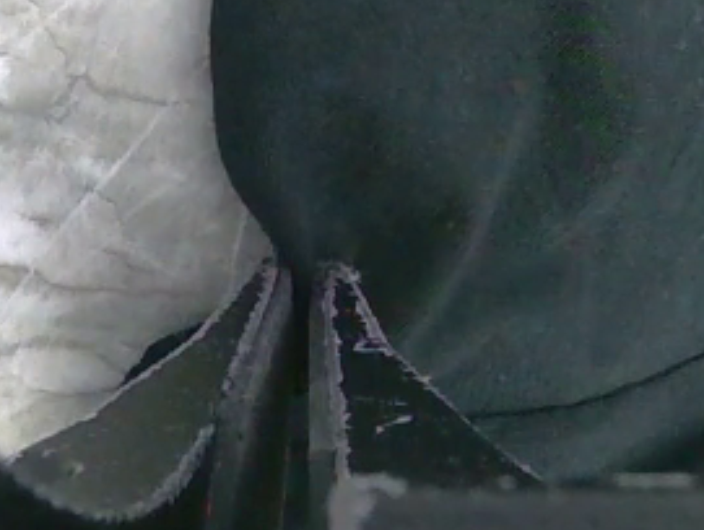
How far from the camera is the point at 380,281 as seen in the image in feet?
0.52

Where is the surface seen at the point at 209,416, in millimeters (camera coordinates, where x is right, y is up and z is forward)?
(-12, -13, 89)

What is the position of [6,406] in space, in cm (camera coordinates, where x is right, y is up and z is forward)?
(-5.0, -2.0, 14.9)

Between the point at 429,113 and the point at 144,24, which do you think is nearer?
the point at 144,24

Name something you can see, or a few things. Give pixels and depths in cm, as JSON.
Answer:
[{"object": "black cloth", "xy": [684, 1], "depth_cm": 15.7}]

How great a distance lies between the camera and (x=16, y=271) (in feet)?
0.46

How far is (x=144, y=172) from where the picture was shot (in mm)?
138

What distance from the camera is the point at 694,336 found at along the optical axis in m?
0.20

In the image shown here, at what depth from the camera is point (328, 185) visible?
5.86 inches

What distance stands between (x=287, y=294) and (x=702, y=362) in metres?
0.10

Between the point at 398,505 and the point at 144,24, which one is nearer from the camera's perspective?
the point at 398,505

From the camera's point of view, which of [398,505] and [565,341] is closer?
[398,505]

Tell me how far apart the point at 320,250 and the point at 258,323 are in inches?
1.55

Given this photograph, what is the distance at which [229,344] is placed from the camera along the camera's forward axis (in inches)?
4.26

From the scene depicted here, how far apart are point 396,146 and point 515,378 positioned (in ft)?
0.18

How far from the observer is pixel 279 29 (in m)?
0.14

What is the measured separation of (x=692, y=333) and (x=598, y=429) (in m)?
0.03

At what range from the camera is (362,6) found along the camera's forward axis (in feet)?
0.45
